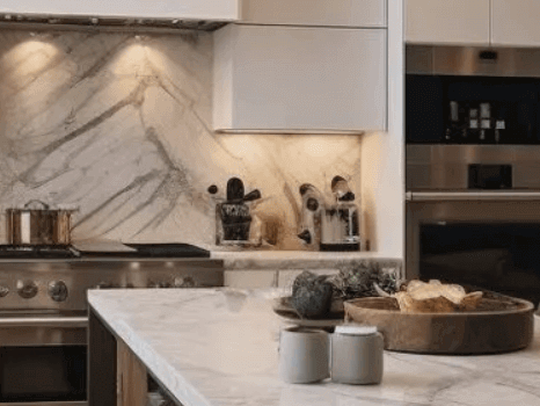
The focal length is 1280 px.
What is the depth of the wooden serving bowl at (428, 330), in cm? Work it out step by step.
Opposite edges: (347, 320), (535, 314)
Physical size ≈ 36.8 cm
Apparent size = √((535 - 347)² + (320 - 314)²) = 188 px
Distance = focal length × physical size / apparent size = 1280 × 36.8 / 188 = 250.6 cm
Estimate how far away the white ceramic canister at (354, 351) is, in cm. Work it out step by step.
Opposite edges: (356, 324), (356, 385)
Physical size ≈ 10.0 cm
Apparent size = 385 - 324 = 61 px
Distance = focal length × physical size / apparent size = 1280 × 10.0 / 61 = 209.8 cm
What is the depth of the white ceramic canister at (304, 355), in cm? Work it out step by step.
Opposite edges: (304, 326), (304, 383)
Physical size ≈ 9.5 cm
Apparent size = 383 - 326 = 57 px
Distance = focal length × physical size / apparent size = 1280 × 9.5 / 57 = 213.3 cm
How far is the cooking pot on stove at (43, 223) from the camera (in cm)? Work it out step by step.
Opposite edges: (5, 225), (71, 225)
Physical size ≈ 27.1 cm
Apparent size = 71 - 5 = 66 px
Distance = focal length × physical size / apparent size = 1280 × 27.1 / 66 = 525.6 cm
